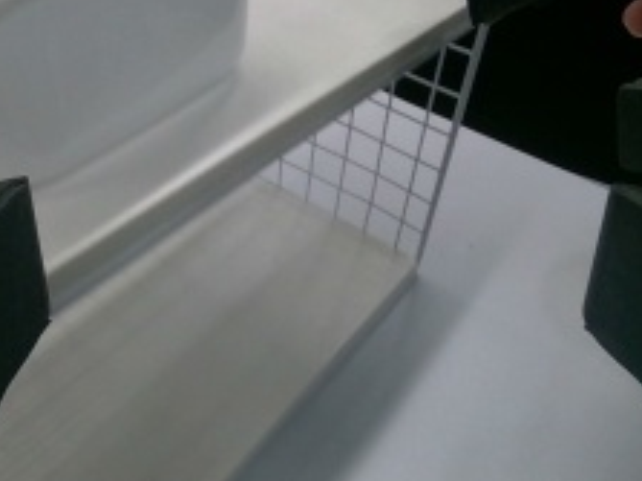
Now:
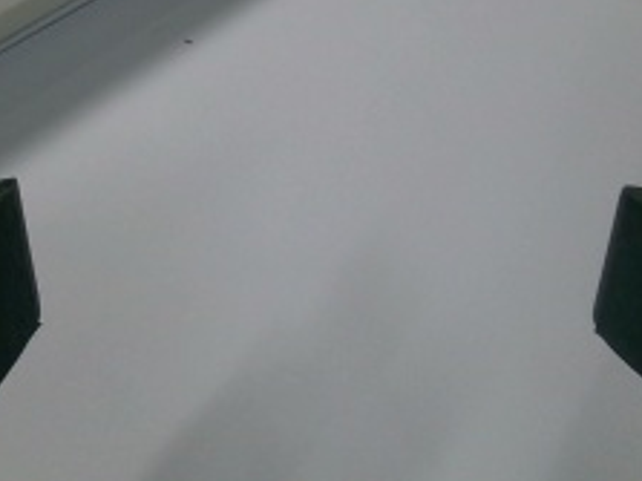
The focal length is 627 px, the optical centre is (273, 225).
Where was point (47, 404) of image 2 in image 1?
out of view
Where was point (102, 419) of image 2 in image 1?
out of view
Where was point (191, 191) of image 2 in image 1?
out of view
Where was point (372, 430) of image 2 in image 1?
out of view
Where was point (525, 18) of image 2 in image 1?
out of view
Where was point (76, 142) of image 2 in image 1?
out of view
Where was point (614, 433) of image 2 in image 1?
out of view
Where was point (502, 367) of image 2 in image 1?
out of view
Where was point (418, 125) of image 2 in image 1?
out of view
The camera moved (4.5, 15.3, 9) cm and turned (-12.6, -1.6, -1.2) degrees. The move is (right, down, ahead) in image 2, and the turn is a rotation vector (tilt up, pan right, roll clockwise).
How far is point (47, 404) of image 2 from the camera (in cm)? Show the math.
In image 1: out of view, so can't triangulate
Depth ~ 15.0 cm
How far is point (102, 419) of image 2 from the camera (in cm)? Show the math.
In image 1: out of view, so can't triangulate
Depth ~ 14.9 cm
